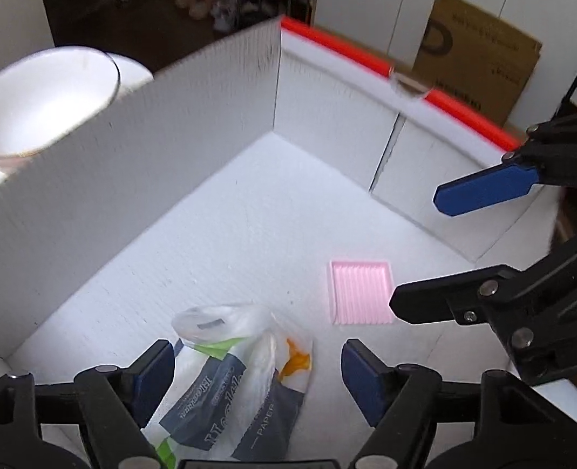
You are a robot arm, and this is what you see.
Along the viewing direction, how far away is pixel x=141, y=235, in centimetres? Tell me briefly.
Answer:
From where the picture was taken, pixel x=141, y=235 is about 26.8cm away.
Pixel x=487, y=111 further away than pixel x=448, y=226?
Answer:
yes
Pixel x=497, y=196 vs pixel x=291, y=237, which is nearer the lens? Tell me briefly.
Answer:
Of pixel x=497, y=196 and pixel x=291, y=237, nearest the camera position is pixel x=497, y=196.
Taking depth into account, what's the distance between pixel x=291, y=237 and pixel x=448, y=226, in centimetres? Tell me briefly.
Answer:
The 3D distance between pixel x=291, y=237 and pixel x=448, y=226 comes to 11.6cm.
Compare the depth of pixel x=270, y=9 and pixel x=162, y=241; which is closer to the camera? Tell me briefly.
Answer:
For pixel x=270, y=9 versus pixel x=162, y=241, closer to the camera is pixel x=162, y=241.
